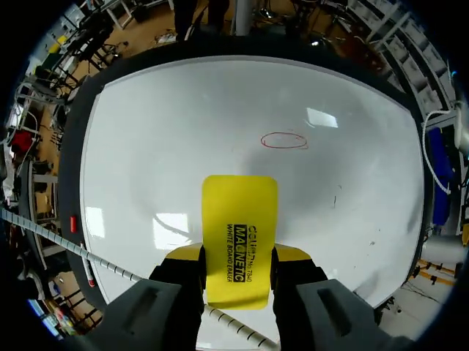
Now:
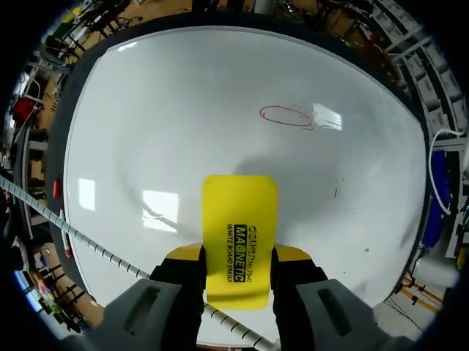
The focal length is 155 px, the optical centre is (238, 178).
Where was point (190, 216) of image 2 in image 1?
hidden
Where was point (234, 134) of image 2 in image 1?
[242, 164]
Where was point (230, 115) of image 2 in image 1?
[235, 148]
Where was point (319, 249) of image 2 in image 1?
[327, 249]
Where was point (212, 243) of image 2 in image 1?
moved
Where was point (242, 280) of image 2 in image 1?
moved
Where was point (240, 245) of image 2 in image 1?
moved
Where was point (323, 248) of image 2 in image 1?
[330, 248]
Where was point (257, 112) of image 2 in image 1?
[258, 141]
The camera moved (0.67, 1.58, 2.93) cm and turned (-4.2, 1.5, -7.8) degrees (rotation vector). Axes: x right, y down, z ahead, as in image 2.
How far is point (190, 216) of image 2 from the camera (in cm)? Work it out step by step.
In image 1: hidden, so can't triangulate
Estimated depth ≈ 16.1 cm
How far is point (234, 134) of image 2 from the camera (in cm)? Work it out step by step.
In image 1: (242, 164)
Lens distortion: small
Corrected for the turn = (242, 164) rotated by (4.2, -1.5, 7.8) degrees = (241, 153)
Disparity in y = 153 − 134 = 19 px
Pixels from centre = 153 − 178 = -25 px
Depth = (focal length × move down − pixels from centre × move ahead) ÷ disparity = (155 × 1.58 − (-25) × 2.93) ÷ 19 = (244.9 − (-73.25)) ÷ 19 = 318.15 ÷ 19 = 16.7 cm
